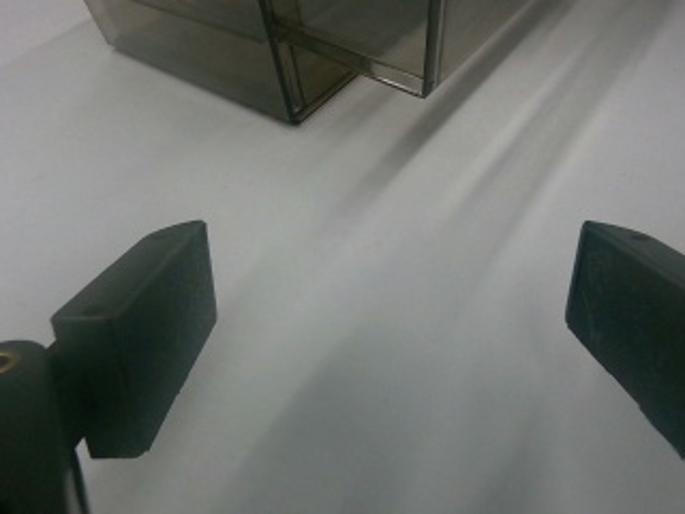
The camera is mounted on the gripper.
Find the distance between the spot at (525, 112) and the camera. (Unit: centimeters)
I'd estimate 18 centimeters.
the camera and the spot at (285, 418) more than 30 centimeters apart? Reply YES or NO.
NO
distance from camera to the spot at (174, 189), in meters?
Maybe 0.18 meters.
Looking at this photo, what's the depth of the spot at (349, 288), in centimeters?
About 14 centimeters from the camera.
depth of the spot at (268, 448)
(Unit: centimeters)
Roughly 11 centimeters.
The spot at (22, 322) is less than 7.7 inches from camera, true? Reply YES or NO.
YES
